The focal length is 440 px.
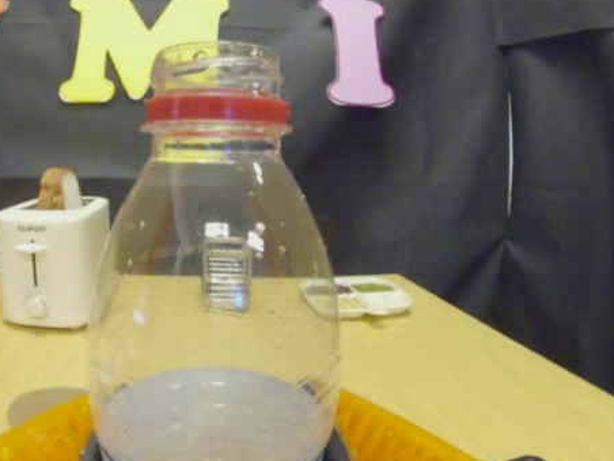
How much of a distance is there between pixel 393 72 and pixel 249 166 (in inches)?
37.74

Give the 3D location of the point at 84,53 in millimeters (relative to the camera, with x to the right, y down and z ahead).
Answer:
(-426, -408, 741)

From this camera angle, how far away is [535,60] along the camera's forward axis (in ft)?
3.043

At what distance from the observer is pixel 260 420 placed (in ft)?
0.269

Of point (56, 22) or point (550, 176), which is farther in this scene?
point (550, 176)

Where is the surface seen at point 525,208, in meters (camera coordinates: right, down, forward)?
(0.547, -0.055, 1.013)

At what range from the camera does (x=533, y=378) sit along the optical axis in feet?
1.342

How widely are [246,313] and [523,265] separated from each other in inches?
42.85

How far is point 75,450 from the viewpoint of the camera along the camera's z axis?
8.6 centimetres

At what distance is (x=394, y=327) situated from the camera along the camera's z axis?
1.841 ft

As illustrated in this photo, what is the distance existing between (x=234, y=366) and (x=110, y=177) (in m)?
0.795

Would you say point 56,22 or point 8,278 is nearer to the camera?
point 8,278

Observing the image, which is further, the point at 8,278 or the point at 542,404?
the point at 8,278

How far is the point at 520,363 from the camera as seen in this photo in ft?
1.462

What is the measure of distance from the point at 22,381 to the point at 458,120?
3.353 ft

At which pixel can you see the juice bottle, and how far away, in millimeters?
(211, 318), 79 millimeters

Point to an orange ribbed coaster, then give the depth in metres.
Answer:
[37,449], 0.081 metres

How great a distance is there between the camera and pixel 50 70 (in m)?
0.720

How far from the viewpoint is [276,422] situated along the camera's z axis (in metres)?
0.084
